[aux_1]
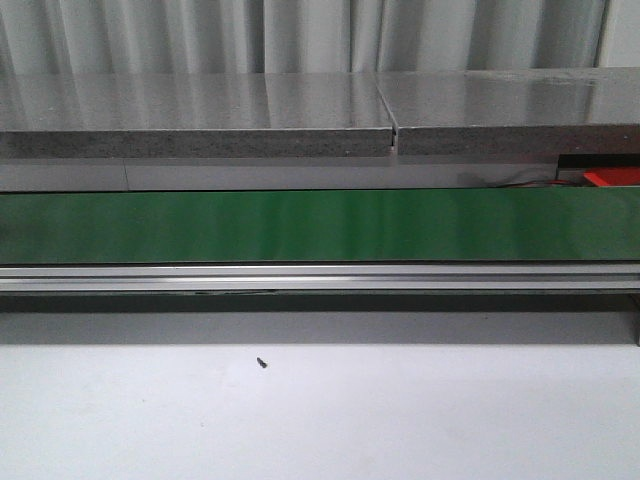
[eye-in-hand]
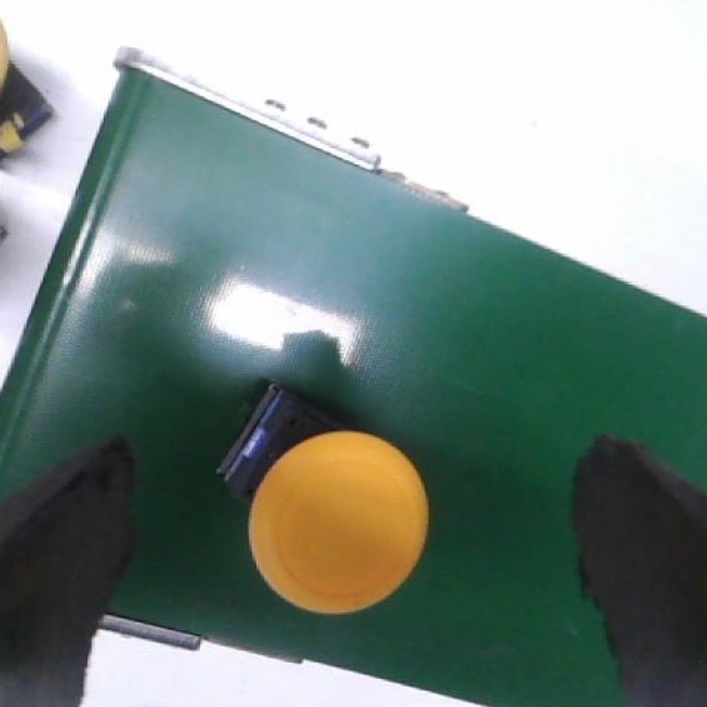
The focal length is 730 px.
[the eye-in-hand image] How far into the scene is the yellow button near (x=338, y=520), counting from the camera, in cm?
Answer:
16.3 centimetres.
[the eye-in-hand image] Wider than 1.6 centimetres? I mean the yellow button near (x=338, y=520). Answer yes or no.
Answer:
Yes.
